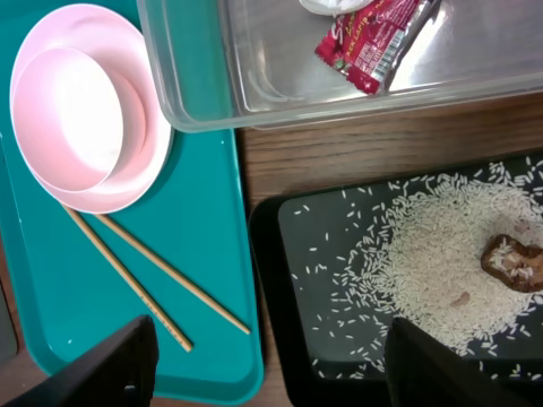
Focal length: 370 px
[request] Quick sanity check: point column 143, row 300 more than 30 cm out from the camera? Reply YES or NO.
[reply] YES
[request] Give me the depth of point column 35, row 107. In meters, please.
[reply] 0.339 m
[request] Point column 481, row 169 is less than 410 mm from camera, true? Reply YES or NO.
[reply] YES
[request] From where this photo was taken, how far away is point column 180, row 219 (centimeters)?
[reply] 34.6 cm
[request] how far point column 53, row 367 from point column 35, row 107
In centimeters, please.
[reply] 30.1 cm
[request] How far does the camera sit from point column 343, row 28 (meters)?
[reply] 0.252 m
